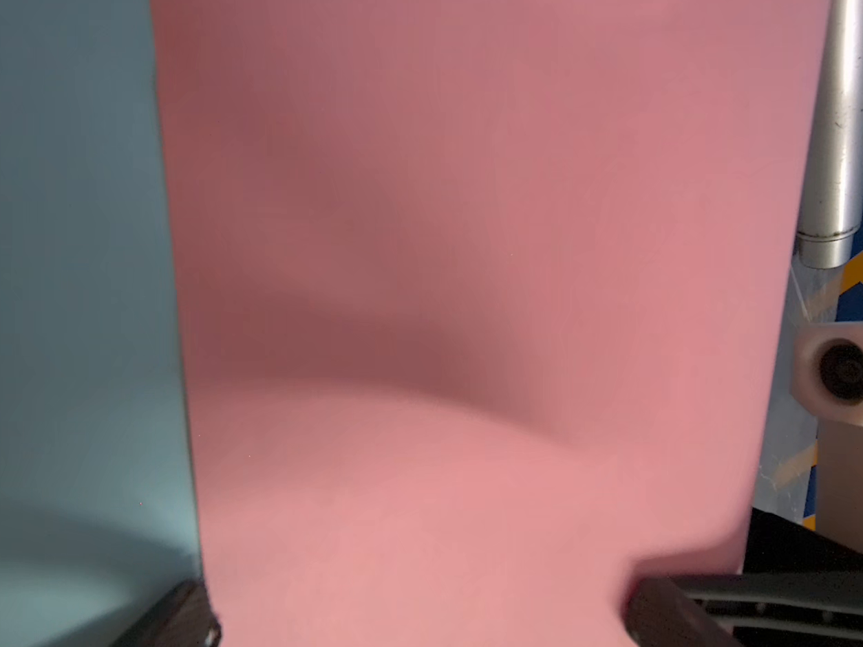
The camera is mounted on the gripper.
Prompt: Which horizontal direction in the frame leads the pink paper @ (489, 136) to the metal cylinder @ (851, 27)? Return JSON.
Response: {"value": "right"}

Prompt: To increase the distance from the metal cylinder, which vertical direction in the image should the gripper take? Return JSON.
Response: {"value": "down"}

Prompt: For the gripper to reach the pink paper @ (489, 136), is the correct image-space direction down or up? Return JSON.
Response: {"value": "up"}

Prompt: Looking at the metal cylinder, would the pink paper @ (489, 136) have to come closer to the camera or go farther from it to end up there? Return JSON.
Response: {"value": "farther"}

